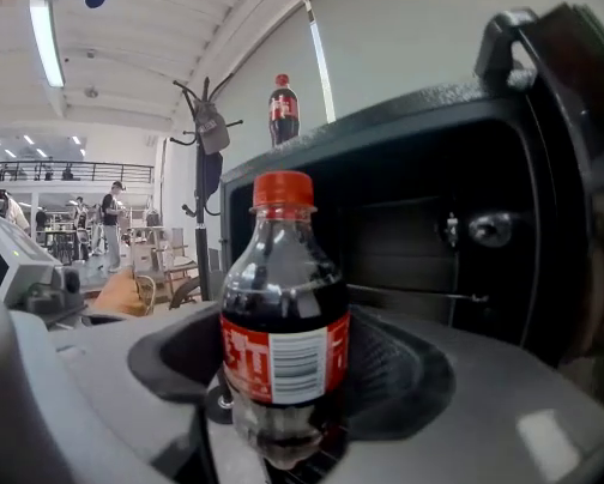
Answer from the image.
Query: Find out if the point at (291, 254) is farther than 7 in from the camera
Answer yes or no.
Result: no
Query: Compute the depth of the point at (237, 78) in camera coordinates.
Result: Roughly 50.2 in from the viewpoint.
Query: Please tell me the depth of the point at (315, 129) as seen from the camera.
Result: 5.8 in from the camera.
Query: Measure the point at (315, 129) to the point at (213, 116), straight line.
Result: Best guess: 27.1 in.
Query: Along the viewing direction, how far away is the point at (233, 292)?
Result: Looks like 2.7 in.
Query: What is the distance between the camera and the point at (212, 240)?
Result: Roughly 70.5 in.
